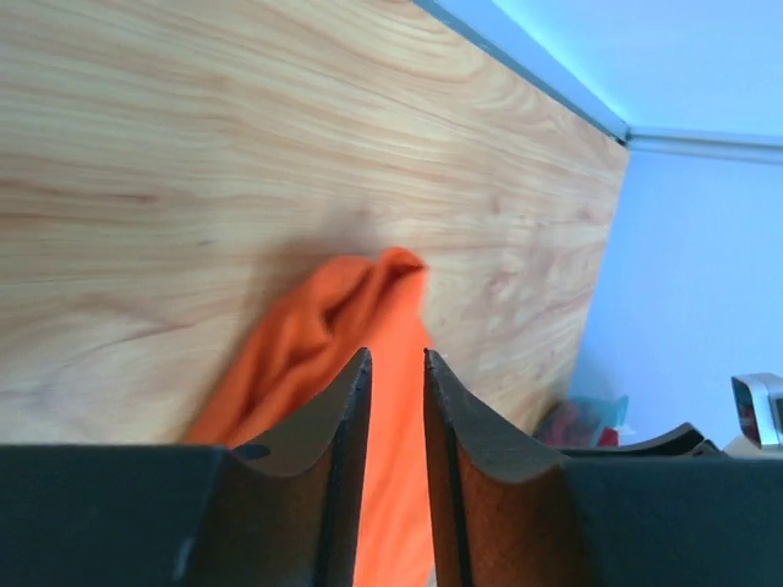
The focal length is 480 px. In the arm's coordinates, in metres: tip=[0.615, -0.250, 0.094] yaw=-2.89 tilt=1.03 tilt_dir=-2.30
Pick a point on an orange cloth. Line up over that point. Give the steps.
Orange cloth: pixel (318, 343)
Where the gripper would land: (249, 309)
Gap right in the picture ≈ 0.021 m
Gap up in the picture ≈ -0.019 m
Picture right, in the arm's axes = (cos(yaw), sin(yaw)) = (cos(-2.89), sin(-2.89)) = (-0.969, -0.249)
Picture up, in the arm's axes = (-sin(yaw), cos(yaw)) = (0.249, -0.969)
Move = gap right × picture right + gap up × picture up = 0.021 × (-0.969, -0.249) + (-0.019) × (0.249, -0.969) = (-0.025, 0.013) m
Target = tip + move = (0.615, -0.250) + (-0.025, 0.013) = (0.590, -0.237) m
Distance to move = √((-0.025)² + 0.013²) = 0.028 m
Lined up already (within 0.02 m)? 0.028 ≥ 0.02, so no
